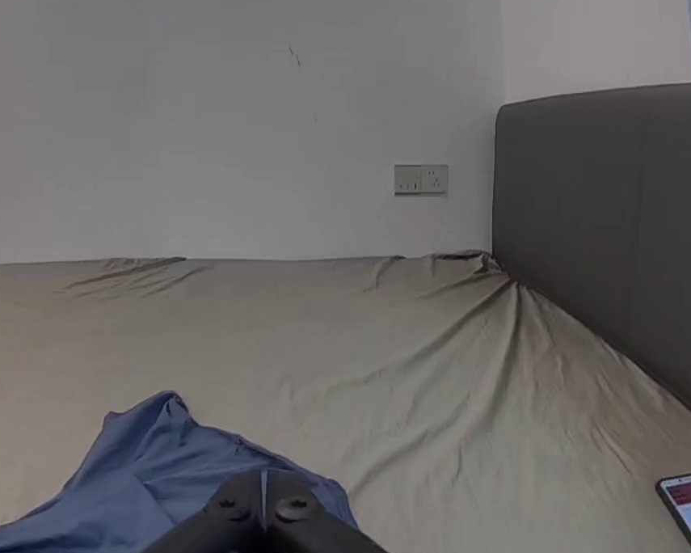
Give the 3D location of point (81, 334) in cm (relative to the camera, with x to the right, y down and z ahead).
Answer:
(-56.9, 12.8, 87.5)

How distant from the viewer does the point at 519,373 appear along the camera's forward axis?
0.759 m

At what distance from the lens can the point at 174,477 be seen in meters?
0.489

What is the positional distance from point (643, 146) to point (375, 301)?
0.687 meters

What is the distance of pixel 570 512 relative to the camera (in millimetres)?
442

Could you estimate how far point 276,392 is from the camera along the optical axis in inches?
27.50

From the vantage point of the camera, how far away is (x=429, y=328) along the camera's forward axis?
37.48 inches

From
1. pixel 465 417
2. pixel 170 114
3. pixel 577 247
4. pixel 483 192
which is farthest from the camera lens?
pixel 483 192

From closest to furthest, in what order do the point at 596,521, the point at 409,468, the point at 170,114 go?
the point at 596,521 < the point at 409,468 < the point at 170,114

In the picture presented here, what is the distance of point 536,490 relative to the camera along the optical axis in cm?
48.4

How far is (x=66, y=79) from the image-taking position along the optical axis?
1.259 meters

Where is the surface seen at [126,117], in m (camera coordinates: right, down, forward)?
(-0.705, -0.529, 1.326)

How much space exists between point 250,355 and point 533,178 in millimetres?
865

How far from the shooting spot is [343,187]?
4.802 feet

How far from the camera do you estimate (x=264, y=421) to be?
62.1 centimetres

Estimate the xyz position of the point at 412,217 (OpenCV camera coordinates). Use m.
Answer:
(0.225, -0.195, 1.509)

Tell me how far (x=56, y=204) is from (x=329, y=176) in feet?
3.151

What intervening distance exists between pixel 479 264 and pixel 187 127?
3.370ft

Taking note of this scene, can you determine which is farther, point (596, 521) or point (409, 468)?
point (409, 468)

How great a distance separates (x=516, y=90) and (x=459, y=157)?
294 millimetres

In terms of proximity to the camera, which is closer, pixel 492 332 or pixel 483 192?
pixel 492 332

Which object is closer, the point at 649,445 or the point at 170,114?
the point at 649,445

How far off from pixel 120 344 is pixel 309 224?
2.597 ft
